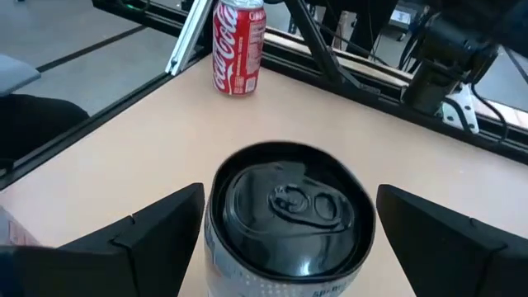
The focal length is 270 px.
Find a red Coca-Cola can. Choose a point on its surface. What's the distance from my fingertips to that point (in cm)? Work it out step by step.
Where the fingertips would meet: at (292, 195), depth: about 10.9 cm
Red Coca-Cola can: at (239, 16), depth: about 30.8 cm
Ahead = object depth - fingertip depth = 30.8 - 10.9 = 19.9 cm
Right of the fingertips: about -4.2 cm
Down from the fingertips: about -17.4 cm
Straight-line distance = sqrt(ahead^2 + right^2 + down^2) = sqrt(19.9^2 + (-4.2)^2 + (-17.4)^2) = 26.8 cm
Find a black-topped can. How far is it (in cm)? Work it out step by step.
Position in the image: (290, 218)
Edge pixels: (205, 219), (374, 219)
Size in pixels = 374 - 205 = 169 px
True size: about 5.8 cm
Distance = focal length * true size / size in pixels = 270 * 5.8 / 169 = 9.3 cm
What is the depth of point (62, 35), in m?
1.959
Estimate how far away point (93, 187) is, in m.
0.254
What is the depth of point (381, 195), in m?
0.104
